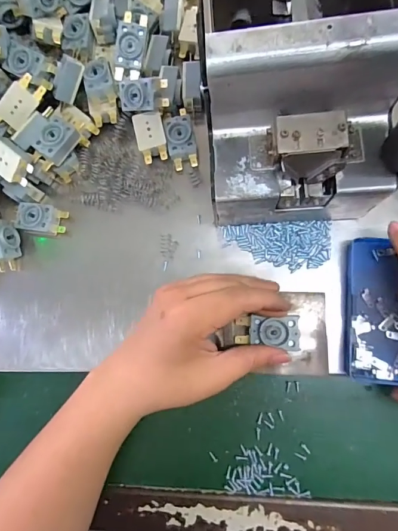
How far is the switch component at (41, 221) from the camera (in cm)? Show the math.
Edges: (14, 221), (66, 231)
True size: about 5.1 cm
Size in the image = sqrt((66 - 14)^2 + (231 - 221)^2) = 53 px
Focal length: about 370 px
Depth = focal length * true size / size in the image = 370 * 5.1 / 53 = 35.6 cm
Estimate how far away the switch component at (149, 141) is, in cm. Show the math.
Edges: (138, 113), (149, 165)
True size: about 4.9 cm
Size in the image = sqrt((149 - 138)^2 + (165 - 113)^2) = 53 px
Depth = focal length * true size / size in the image = 370 * 4.9 / 53 = 34.2 cm
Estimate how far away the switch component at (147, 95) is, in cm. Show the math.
Edges: (119, 98), (168, 98)
True size: about 4.5 cm
Size in the image = 168 - 119 = 49 px
Depth = focal length * true size / size in the image = 370 * 4.5 / 49 = 34.0 cm
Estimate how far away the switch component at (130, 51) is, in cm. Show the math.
Edges: (129, 11), (121, 81)
True size: about 6.5 cm
Size in the image = sqrt((129 - 121)^2 + (81 - 11)^2) = 70 px
Depth = focal length * true size / size in the image = 370 * 6.5 / 70 = 34.4 cm
